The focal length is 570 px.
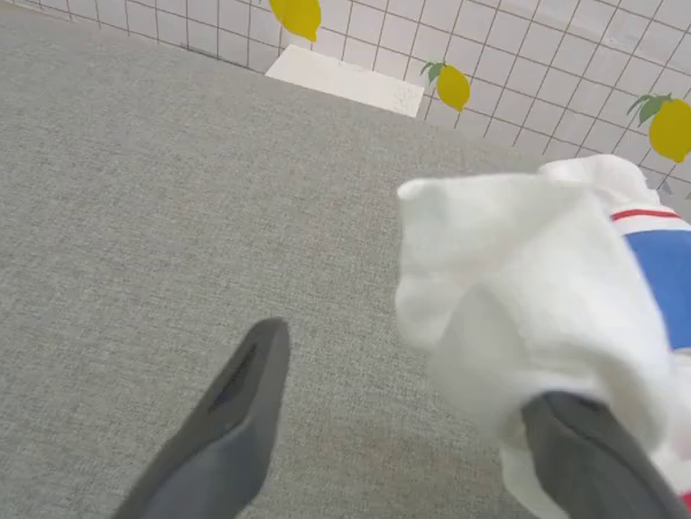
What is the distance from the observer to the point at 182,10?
0.883m

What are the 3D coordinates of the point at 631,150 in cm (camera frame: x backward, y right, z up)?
(-84.0, 43.7, 16.8)

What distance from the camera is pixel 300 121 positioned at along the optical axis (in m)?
0.345

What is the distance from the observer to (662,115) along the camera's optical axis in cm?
79.8

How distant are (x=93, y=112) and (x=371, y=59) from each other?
2.024ft

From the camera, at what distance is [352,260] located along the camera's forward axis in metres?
0.258

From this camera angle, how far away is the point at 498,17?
2.533 feet

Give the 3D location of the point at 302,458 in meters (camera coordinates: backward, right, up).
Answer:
(-0.189, -0.015, -0.068)

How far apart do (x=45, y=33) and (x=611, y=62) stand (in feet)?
2.293

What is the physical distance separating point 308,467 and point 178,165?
170 mm

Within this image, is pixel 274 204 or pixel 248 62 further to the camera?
pixel 248 62

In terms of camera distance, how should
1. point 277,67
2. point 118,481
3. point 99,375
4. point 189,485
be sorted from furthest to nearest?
1. point 277,67
2. point 99,375
3. point 118,481
4. point 189,485

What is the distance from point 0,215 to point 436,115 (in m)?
0.736

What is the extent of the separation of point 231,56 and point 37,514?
85.0 cm

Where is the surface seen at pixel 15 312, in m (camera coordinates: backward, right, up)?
(-0.213, -0.123, -0.020)

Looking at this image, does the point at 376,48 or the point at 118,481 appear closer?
the point at 118,481

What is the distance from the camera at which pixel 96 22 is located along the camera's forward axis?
3.057 ft

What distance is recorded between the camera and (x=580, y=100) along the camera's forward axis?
32.11 inches

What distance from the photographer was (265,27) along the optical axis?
86.6cm

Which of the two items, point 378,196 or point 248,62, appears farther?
point 248,62

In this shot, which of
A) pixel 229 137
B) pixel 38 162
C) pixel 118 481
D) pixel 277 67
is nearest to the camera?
pixel 118 481

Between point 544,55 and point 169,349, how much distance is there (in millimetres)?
745

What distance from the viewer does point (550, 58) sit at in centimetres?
78.8
